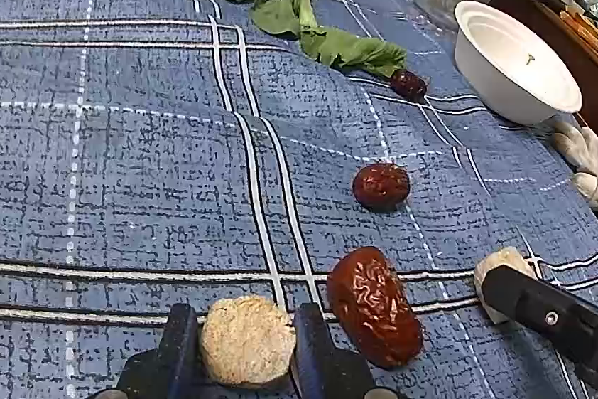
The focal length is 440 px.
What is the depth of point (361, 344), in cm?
14.2
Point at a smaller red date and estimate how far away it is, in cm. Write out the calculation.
Location: (381, 185)
Edges: (381, 162), (381, 213)
Apparent size = 213 - 162 = 51 px
Real size: about 2.3 cm
Depth = focal length * real size / apparent size = 440 * 2.3 / 51 = 19.8 cm
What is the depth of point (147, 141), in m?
0.171
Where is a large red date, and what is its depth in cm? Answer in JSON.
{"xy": [374, 305], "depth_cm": 13.9}
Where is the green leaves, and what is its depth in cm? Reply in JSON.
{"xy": [305, 18], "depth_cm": 30.7}
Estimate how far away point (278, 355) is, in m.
0.122
